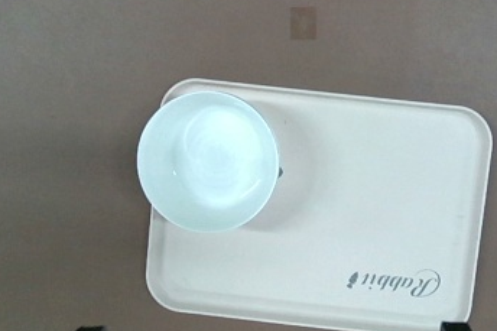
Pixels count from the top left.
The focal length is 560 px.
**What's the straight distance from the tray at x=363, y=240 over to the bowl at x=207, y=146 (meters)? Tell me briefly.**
Between the tray at x=363, y=240 and the bowl at x=207, y=146, the distance is 0.169 meters.

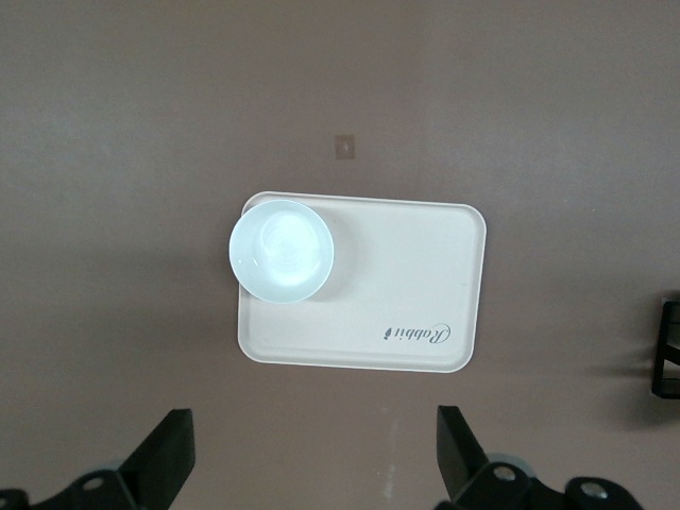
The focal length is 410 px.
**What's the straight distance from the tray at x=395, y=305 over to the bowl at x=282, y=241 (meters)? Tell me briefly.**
Between the tray at x=395, y=305 and the bowl at x=282, y=241, the distance is 0.167 meters.

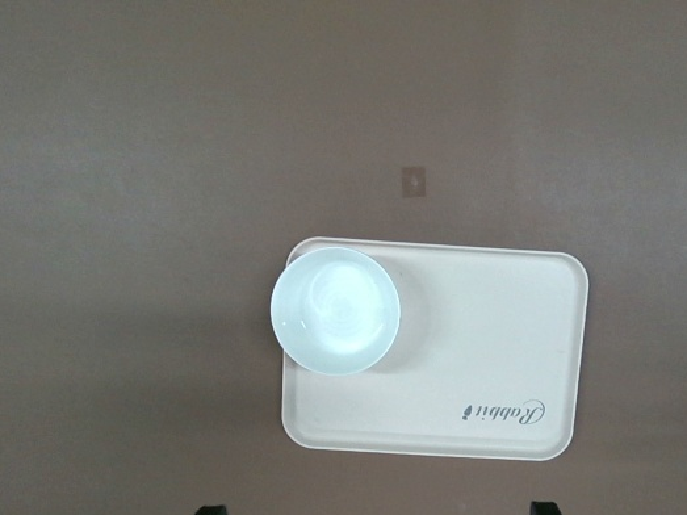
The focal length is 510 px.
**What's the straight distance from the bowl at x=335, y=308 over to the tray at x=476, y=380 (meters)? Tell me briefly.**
Between the bowl at x=335, y=308 and the tray at x=476, y=380, the distance is 0.164 meters.

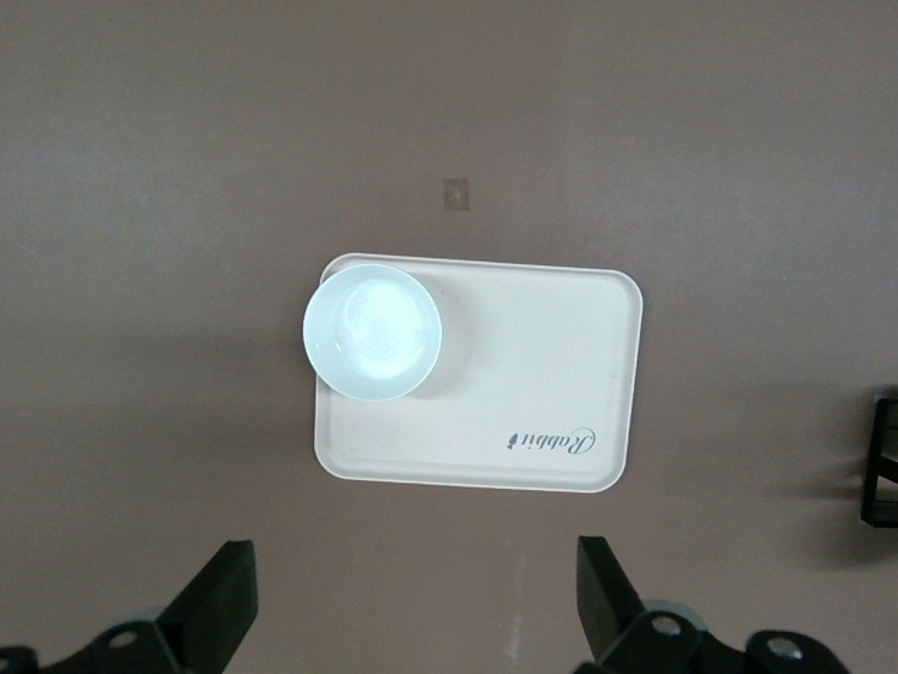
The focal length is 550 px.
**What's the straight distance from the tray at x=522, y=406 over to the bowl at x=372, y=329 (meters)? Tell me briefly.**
Between the tray at x=522, y=406 and the bowl at x=372, y=329, the distance is 0.164 meters.

